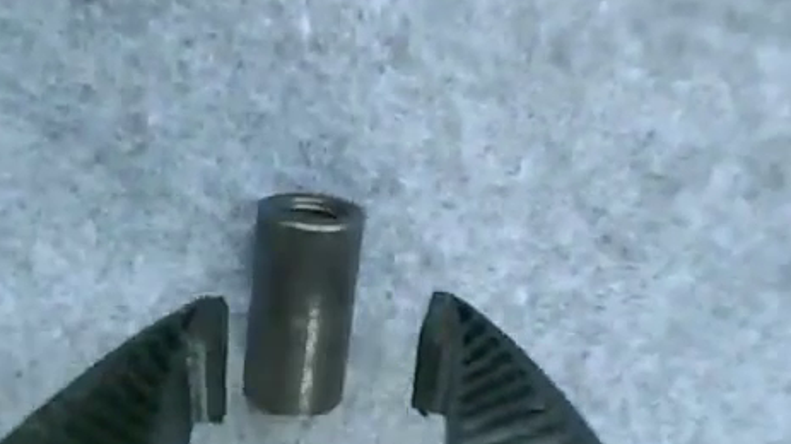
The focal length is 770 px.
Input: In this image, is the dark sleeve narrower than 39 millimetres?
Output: yes
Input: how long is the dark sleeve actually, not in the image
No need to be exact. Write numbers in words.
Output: thirty-five millimetres
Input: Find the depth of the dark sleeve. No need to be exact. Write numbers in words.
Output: one hundred sixteen millimetres
